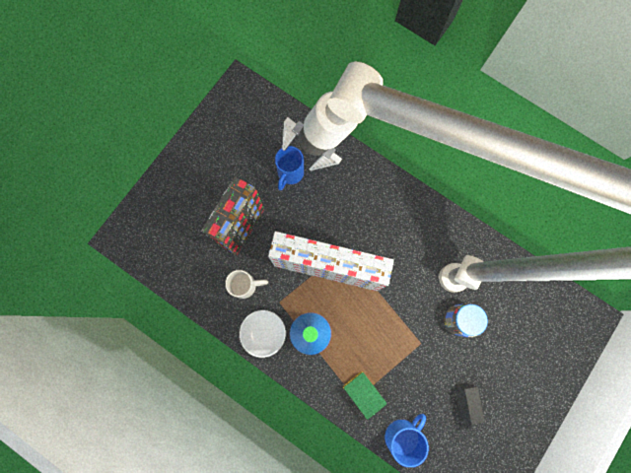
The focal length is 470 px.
> How far away from the viewer does the bowl at (262,333) sit?
A) 66cm B) 228cm C) 123cm D) 36cm
C
> From where the camera is, is the spot at pixel (585,4) the more distant one compared to the mug at (242,284)?
A) No B) Yes
B
> What is the distance between the camera and the box at (469,403)?
A) 113cm B) 197cm C) 344cm D) 65cm
A
> For the spot at pixel (350,90) and the spot at pixel (458,194), whose distance to the camera is larger?
A) the spot at pixel (350,90) B) the spot at pixel (458,194)
B
> does the spot at pixel (362,267) sit further than 200cm away from the lens
A) No B) Yes
A
> Say how far the mug at (242,284) is from the box at (469,403).
A) 64cm B) 121cm C) 34cm
A
> Range to the spot at pixel (248,295)?
A) 262cm B) 122cm
B
